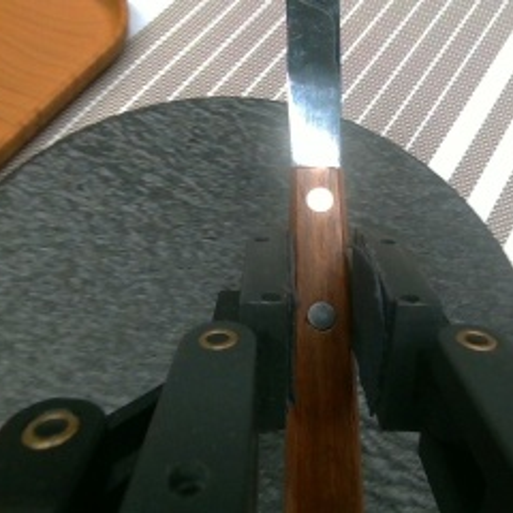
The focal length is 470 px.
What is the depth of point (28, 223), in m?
0.163
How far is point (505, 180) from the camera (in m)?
0.209
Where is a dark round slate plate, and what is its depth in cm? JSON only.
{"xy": [84, 266], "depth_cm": 16.5}
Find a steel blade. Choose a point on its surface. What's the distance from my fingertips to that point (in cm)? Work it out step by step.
Where the fingertips would meet: at (320, 283), depth ≈ 11.2 cm
Steel blade: at (313, 129), depth ≈ 11.8 cm
Forward = object depth - fingertip depth = 11.8 - 11.2 = 0.6 cm
Right of the fingertips ≈ -0.1 cm
Down from the fingertips ≈ -3.9 cm
Total distance = √(forward² + right² + down²) = √(0.6² + (-0.1)² + (-3.9)²) = 3.9 cm
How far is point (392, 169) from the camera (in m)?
0.181
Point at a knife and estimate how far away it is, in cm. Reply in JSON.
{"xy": [323, 484], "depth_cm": 8.6}
